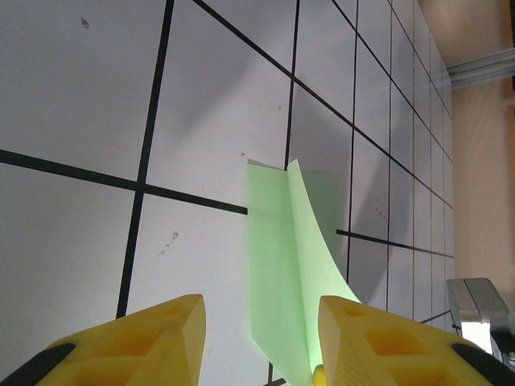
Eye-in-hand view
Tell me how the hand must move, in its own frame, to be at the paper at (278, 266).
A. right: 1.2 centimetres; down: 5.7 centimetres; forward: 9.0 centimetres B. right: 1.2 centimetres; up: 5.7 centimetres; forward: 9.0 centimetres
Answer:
A.
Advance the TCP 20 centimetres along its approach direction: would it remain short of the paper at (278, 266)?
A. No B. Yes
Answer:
A.
